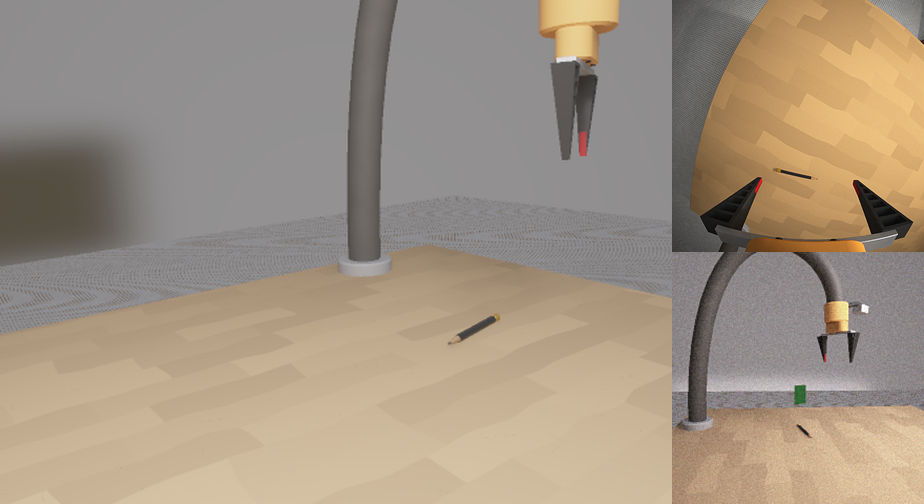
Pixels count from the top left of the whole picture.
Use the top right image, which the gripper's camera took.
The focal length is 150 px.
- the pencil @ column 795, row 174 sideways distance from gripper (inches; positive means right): -1.4
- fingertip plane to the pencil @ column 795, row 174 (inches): 7.6
